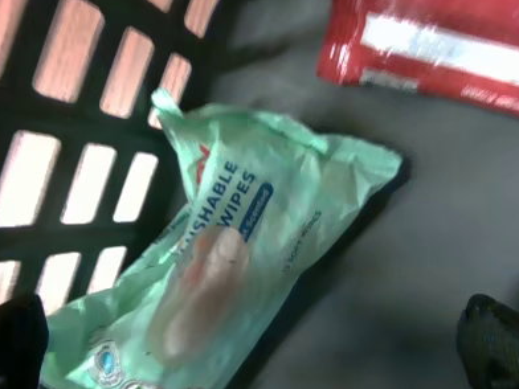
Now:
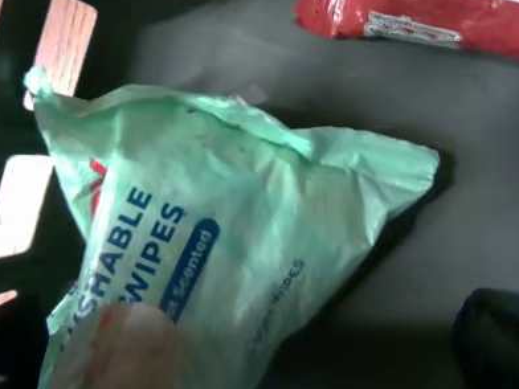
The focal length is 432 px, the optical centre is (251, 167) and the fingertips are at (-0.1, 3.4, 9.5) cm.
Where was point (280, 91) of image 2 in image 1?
[304, 116]
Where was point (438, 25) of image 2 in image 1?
[403, 78]
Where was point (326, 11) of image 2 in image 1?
[336, 68]
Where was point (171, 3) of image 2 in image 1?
[235, 61]
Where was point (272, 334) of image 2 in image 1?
[299, 257]
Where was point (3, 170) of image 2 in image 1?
[132, 160]
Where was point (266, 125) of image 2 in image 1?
[301, 133]
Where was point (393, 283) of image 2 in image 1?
[373, 242]
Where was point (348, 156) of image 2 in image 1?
[347, 155]
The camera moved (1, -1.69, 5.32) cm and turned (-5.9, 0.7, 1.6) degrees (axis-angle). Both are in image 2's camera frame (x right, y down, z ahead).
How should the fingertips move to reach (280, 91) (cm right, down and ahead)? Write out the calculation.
Match in image 1: (304, 116)
Lens distortion: small
Corrected for the turn = (304, 116) rotated by (5.9, -0.7, -1.6) degrees = (297, 69)
Disparity in y = 69 − 91 = -22 px
Pixels from centre = 69 − 167 = -98 px
Depth = (focal length × move down − pixels from centre × move ahead) / disparity = (432 × (-1.69) − (-98) × 5.32) / (-22) = (-730.08 − (-521.36)) / (-22) = -208.72 / (-22) = 9.5 cm
Right of the camera = (x − centre x) × depth / focal length = (280 − 251) × 9.5 / 432 = 0.6 cm
Down from the camera = (y − centre y) × depth / focal length = (91 − 167) × 9.5 / 432 = -1.7 cm
From the fingertips = (right, down, depth) − fingertips = (0.6, -1.7, 9.5) − (-0.1, 3.4, 9.5) = (0.7, -5.1, 0.0) cm
Would closing now pinch that exact spot? no
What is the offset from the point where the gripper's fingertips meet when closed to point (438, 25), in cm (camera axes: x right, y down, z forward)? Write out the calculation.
Match in image 1: (403, 78)
Lens distortion: small
Corrected for the turn = (403, 78) rotated by (5.9, -0.7, -1.6) degrees = (398, 27)
Disparity in x = 398 − 438 = -40 px
Pixels from centre = 398 − 251 = 147 px
Depth = (focal length × move right − pixels from centre × move ahead) / disparity = (432 × 1 − 147 × 5.32) / (-40) = (432 − 782.04) / (-40) = -350.04 / (-40) = 8.8 cm
Right of the camera = (x − centre x) × depth / focal length = (438 − 251) × 8.8 / 432 = 3.8 cm
Down from the camera = (y − centre y) × depth / focal length = (25 − 167) × 8.8 / 432 = -2.9 cm
From the fingertips = (right, down, depth) − fingertips = (3.8, -2.9, 8.8) − (-0.1, 3.4, 9.5) = (3.9, -6.3, -0.7) cm
Would closing now pinch that exact spot? no
